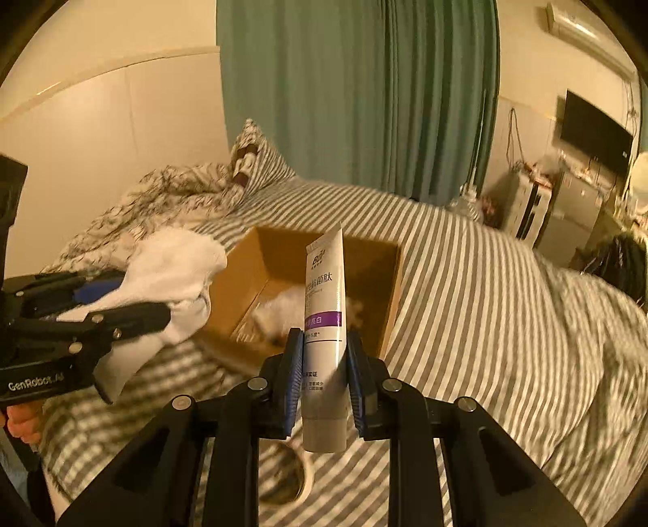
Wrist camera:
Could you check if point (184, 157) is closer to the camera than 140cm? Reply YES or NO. YES
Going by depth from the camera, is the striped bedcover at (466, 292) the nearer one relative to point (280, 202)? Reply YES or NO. YES
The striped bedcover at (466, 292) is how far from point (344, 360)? Around 34.5cm, point to point.
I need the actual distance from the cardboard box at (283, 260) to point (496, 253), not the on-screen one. Just about 42.3cm.
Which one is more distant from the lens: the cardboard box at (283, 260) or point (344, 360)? It would be the cardboard box at (283, 260).
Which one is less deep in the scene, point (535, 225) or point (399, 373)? That's point (399, 373).
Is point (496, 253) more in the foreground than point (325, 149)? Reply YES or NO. YES
